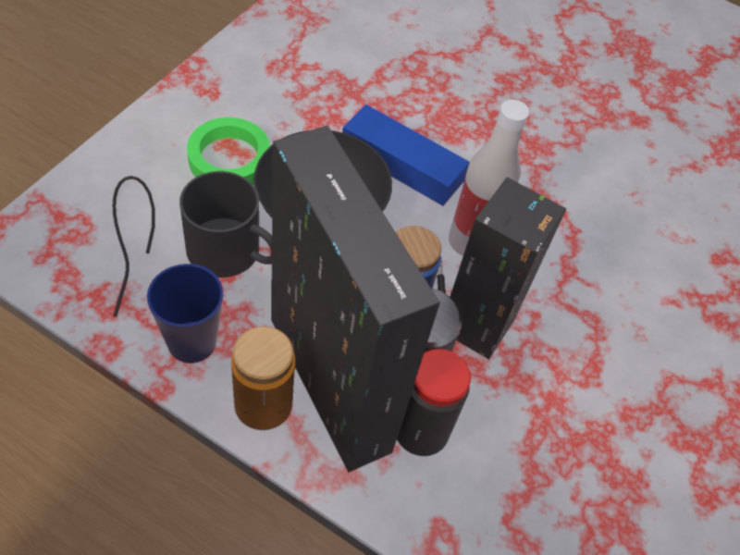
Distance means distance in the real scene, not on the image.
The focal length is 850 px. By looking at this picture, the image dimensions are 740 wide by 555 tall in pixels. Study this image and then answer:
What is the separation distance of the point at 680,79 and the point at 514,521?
0.78 meters

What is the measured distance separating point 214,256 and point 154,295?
109 mm

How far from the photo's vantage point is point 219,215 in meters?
1.06

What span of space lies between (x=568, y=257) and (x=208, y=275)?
466 mm

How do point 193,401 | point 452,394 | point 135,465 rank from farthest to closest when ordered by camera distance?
point 135,465 → point 193,401 → point 452,394

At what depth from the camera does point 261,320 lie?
3.247 ft

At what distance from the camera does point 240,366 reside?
2.680ft

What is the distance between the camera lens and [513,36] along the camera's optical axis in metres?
1.32

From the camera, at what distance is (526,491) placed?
0.91m

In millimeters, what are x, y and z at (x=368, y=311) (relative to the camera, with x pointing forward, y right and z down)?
(659, -1, 26)

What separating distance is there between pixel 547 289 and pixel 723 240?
270mm

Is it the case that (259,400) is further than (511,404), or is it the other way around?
(511,404)

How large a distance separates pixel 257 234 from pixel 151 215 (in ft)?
0.56

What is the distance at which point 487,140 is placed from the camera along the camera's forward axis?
1191mm

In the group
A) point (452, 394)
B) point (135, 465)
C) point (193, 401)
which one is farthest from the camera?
point (135, 465)

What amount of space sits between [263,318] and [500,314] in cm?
27.7

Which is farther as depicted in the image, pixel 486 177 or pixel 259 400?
pixel 486 177

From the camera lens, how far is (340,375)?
793 millimetres

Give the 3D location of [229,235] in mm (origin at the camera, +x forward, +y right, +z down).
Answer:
(951, -157, -47)

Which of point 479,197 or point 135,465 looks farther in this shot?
point 135,465

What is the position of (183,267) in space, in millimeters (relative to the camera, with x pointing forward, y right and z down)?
(903, -199, -10)

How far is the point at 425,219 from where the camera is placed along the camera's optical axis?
1.10 meters

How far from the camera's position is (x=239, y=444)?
0.90 metres
